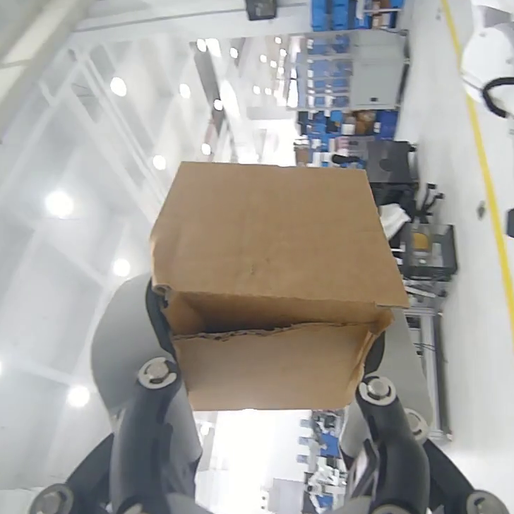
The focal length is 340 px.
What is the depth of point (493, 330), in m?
2.239
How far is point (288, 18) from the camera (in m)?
6.069
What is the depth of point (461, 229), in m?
2.897
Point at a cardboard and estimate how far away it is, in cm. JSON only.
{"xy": [275, 270], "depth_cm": 10.2}
